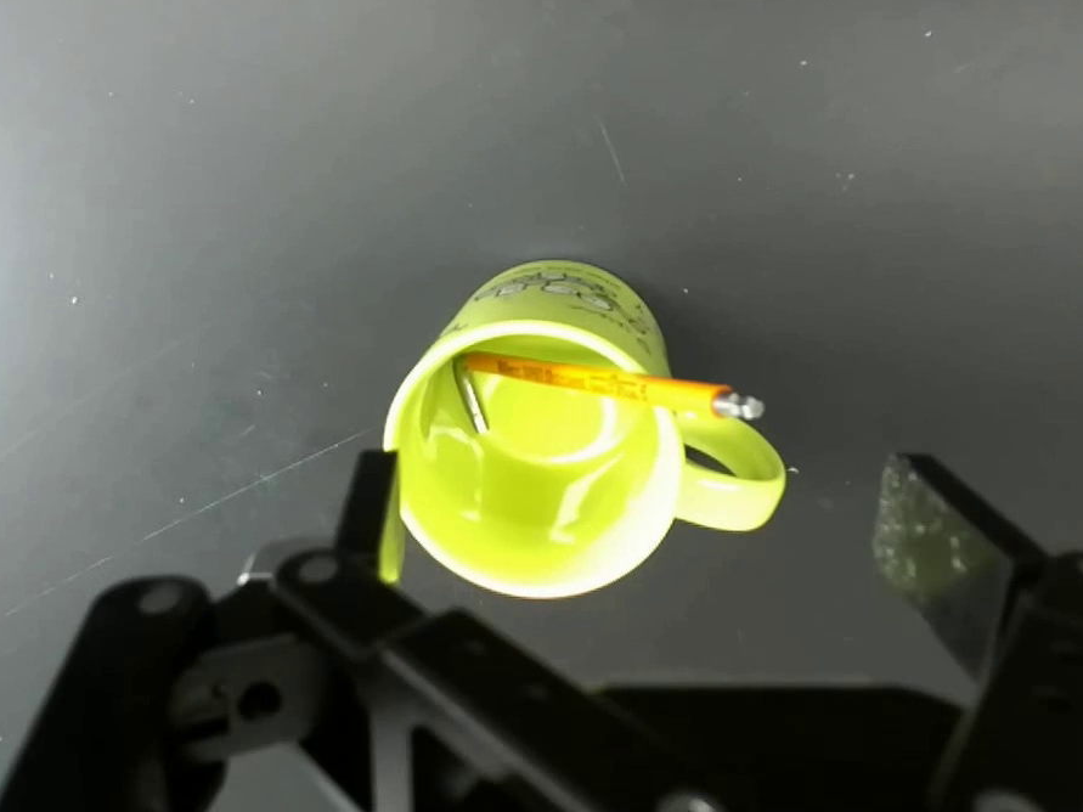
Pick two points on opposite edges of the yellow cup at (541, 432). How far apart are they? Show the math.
Actual size ≈ 8.8 cm
Opposite edges: (442, 331), (655, 549)
Size in the image = sqrt((655 - 442)^2 + (549 - 331)^2) = 305 px
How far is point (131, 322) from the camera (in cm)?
36.9
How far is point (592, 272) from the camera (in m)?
0.318
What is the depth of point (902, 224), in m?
0.311
